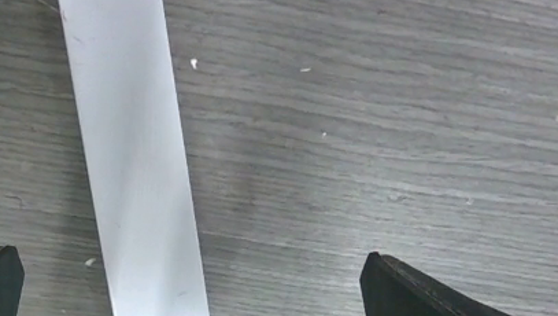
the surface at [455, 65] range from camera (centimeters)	21.2
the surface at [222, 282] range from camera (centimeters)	19.7
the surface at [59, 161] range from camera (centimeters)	18.2
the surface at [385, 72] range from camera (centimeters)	20.6
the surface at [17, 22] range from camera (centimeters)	17.7
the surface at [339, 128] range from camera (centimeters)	20.4
